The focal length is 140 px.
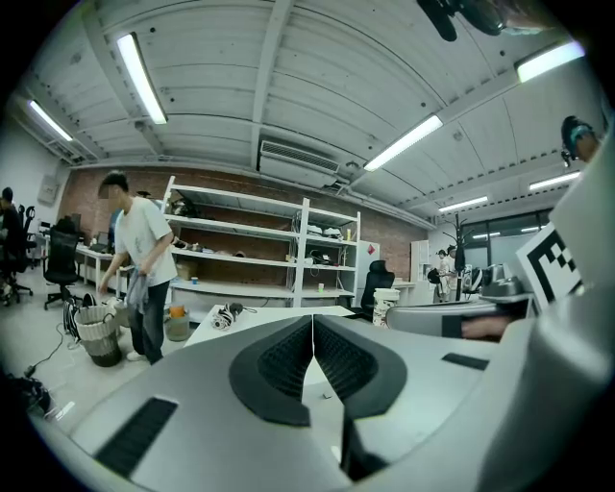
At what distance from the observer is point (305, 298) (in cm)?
245.2

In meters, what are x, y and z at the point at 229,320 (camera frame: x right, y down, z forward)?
(-0.312, 0.296, 0.485)

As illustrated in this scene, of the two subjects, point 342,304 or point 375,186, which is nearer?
point 342,304

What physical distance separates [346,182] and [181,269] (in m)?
3.034

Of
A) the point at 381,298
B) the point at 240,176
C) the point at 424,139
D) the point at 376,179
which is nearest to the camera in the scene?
the point at 381,298

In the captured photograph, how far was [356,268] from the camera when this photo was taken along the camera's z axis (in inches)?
87.82

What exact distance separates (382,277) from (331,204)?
1817 mm

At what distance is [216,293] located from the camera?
1.978 m

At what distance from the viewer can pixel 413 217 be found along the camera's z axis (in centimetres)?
348.2

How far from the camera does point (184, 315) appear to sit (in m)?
1.292

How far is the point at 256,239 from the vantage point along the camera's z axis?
7.691 ft

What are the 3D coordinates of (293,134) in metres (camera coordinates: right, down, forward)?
(-0.204, -1.400, 1.575)

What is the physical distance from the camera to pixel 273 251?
243.6 cm

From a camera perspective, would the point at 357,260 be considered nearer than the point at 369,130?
No

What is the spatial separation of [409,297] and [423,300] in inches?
15.60

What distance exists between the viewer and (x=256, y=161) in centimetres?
218.6

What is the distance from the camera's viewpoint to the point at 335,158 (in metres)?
2.237

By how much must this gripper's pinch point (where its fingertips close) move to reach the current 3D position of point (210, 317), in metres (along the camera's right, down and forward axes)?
(-0.446, 0.272, 0.423)

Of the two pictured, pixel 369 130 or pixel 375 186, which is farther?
pixel 375 186

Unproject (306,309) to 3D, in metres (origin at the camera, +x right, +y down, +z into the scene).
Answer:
(-0.022, 0.397, 0.835)

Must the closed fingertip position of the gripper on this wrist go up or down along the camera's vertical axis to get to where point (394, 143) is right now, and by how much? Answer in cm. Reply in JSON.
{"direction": "up", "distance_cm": 123.6}

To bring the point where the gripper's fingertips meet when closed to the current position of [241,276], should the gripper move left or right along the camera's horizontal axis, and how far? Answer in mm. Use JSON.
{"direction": "left", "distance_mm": 1110}

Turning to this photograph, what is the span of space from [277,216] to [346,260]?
144.3 cm

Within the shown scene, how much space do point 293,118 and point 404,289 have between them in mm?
3845

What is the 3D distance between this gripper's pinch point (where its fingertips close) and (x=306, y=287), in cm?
236.1

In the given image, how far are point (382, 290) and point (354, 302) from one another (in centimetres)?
193.0

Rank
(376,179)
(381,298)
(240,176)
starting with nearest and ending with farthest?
(381,298)
(240,176)
(376,179)
